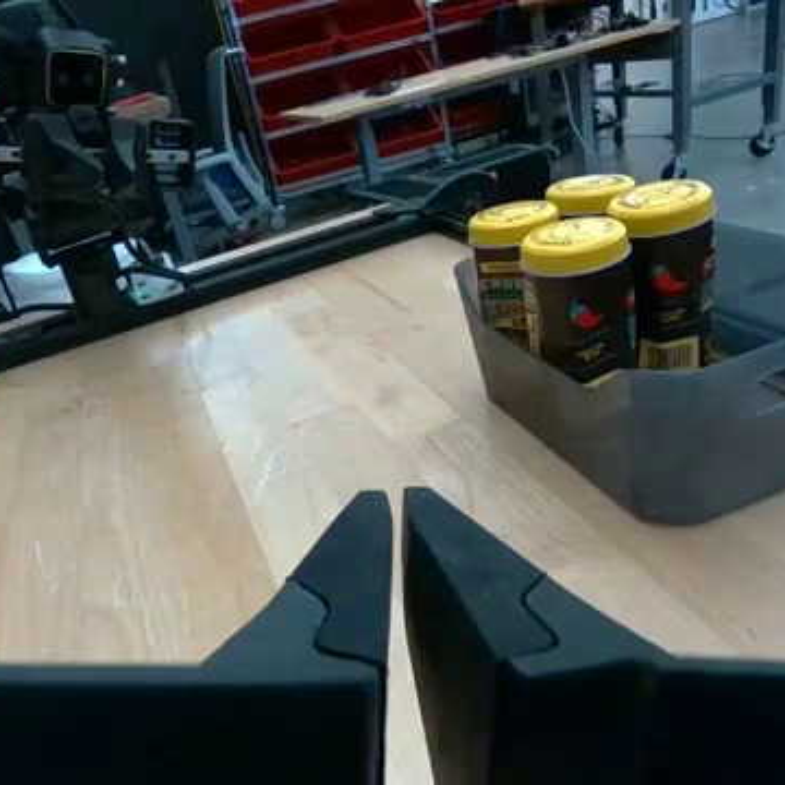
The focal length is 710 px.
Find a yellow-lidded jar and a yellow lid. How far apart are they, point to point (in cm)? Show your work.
Yellow-lidded jar: pixel (578, 195), depth ~ 38.5 cm
Yellow lid: pixel (661, 208), depth ~ 33.5 cm
Offset across the image ~ 3.0 cm
Depth offset = 38.5 - 33.5 = 5.0 cm
Distance = sqrt(offset across the image**2 + depth offset**2) = sqrt(3.0**2 + 5.0**2) = 5.8 cm
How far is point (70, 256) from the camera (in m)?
0.685
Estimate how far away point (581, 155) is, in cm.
383.3
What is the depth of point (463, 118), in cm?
455.6
